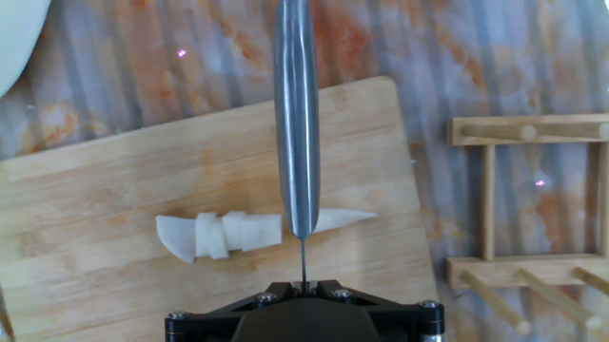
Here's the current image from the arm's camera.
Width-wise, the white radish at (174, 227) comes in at 26mm.
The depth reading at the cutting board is 339mm.
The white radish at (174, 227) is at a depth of 327mm.
